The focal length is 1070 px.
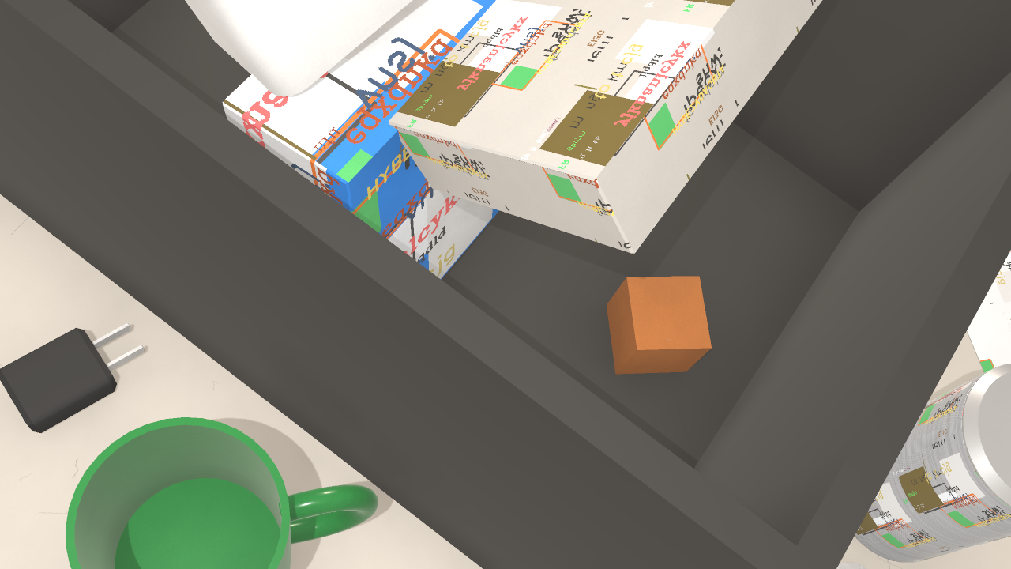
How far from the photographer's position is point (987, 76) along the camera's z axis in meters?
0.485

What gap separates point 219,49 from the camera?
571 mm

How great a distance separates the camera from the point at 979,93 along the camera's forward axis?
495 mm

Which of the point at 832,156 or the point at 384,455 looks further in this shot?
the point at 832,156

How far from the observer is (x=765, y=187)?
59.9cm

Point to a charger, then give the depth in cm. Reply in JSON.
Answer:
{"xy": [62, 378], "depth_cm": 47.5}

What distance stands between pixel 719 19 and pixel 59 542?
350mm

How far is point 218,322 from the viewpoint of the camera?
0.449 m

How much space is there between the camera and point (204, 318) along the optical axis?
45.8 centimetres

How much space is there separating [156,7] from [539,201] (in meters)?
0.313

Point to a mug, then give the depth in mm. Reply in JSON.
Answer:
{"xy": [198, 503], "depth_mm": 479}

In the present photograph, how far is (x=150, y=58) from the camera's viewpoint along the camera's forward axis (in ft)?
1.841

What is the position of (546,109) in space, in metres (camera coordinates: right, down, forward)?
(0.014, -0.058, 0.358)

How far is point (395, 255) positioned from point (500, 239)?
25.3 centimetres

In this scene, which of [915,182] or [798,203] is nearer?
[915,182]

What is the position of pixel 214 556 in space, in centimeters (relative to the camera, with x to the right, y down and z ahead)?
(-12.8, 12.0, 47.2)

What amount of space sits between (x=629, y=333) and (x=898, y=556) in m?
0.169

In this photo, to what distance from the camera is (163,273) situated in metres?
0.443
